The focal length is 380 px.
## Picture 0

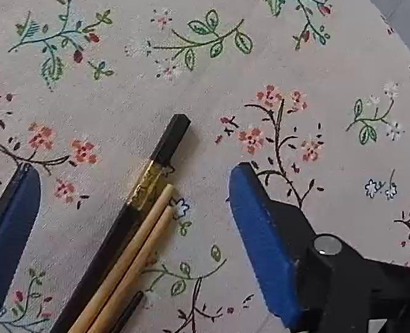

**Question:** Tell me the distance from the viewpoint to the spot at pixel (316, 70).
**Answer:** 17.2 cm

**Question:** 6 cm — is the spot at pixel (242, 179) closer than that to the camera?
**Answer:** no

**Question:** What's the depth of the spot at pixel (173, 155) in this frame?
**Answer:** 15.8 cm

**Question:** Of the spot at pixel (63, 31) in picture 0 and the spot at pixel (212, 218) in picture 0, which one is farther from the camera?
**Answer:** the spot at pixel (212, 218) in picture 0

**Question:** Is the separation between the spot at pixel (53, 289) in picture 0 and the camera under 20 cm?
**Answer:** yes

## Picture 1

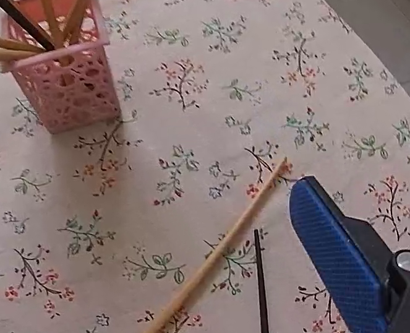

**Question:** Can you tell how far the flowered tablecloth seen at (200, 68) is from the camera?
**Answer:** 35.3 cm

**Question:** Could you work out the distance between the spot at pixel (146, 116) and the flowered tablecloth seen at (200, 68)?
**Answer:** 7.1 cm

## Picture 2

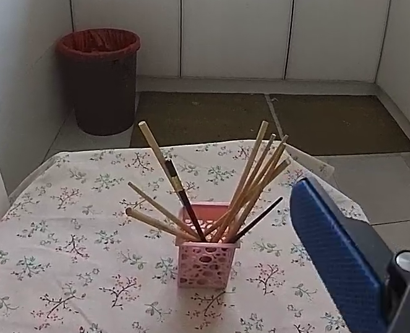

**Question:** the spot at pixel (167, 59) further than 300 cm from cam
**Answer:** no

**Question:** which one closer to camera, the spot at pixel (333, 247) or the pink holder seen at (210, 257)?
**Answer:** the spot at pixel (333, 247)

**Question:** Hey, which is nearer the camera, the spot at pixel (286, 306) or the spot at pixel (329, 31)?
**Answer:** the spot at pixel (286, 306)

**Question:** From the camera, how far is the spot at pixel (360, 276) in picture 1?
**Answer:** 8.2 cm

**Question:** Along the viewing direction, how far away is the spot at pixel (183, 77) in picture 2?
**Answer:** 143.1 cm

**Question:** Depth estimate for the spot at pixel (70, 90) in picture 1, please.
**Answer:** 27.3 cm

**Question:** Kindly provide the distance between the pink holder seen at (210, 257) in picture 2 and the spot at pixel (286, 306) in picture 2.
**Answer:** 13.6 cm

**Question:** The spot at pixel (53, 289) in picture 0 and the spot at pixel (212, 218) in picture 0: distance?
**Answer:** 7.5 cm

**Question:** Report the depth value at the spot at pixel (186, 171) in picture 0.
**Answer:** 16.0 cm

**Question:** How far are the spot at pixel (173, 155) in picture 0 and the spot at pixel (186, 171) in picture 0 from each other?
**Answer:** 0.9 cm

